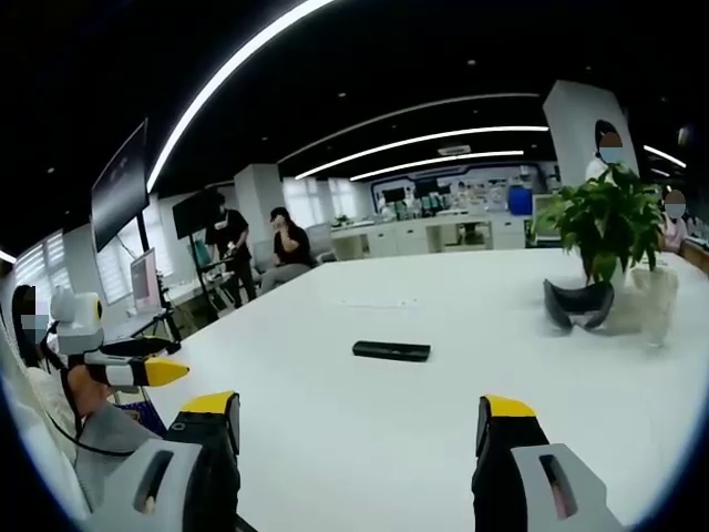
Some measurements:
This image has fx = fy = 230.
the point at (348,344) or the point at (181,220) farther away: the point at (181,220)
depth diff the point at (480,171) - the point at (230,267): 6.2 ft
measured depth of the point at (307,280): 3.5 ft
the point at (305,479) observed depth: 0.7 ft
